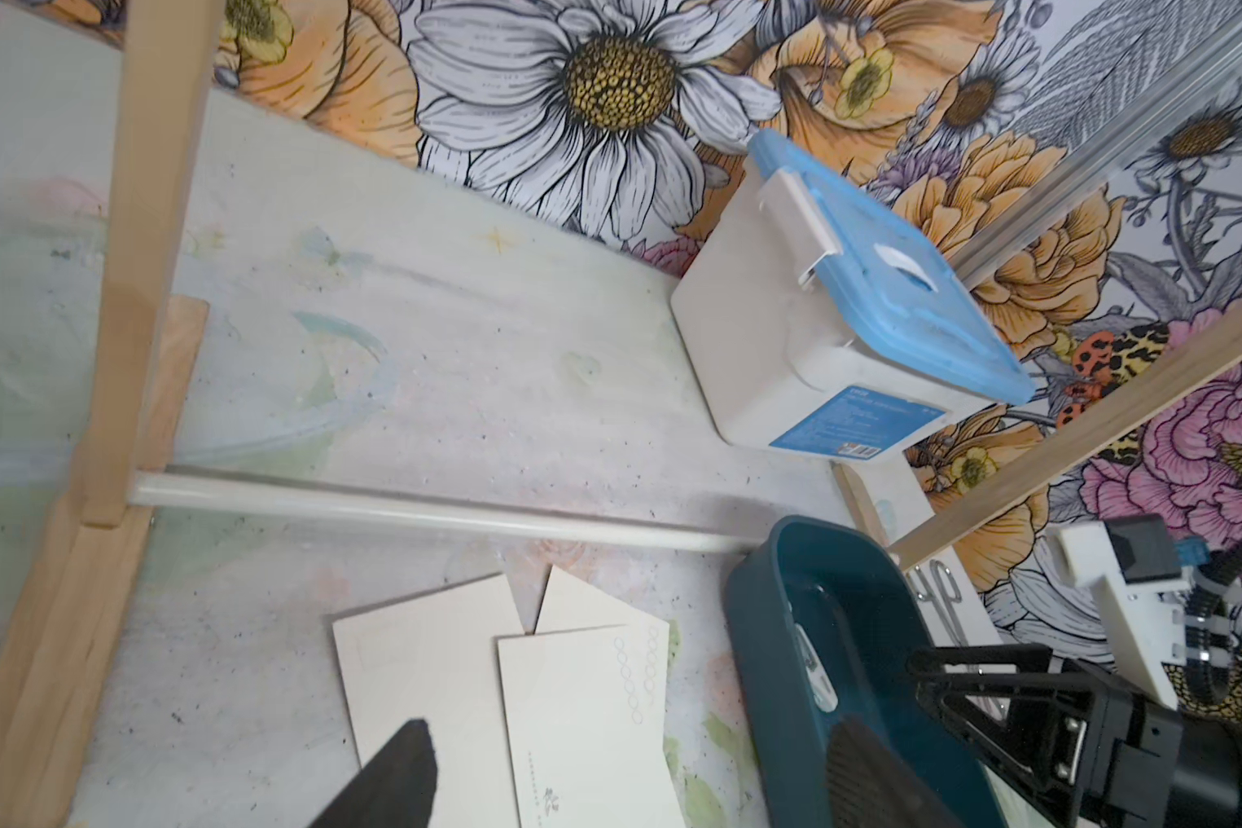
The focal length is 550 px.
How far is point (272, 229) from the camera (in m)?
0.36
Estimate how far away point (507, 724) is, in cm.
28.0
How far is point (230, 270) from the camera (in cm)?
32.7
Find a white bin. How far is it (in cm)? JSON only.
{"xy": [843, 343], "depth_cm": 41.3}
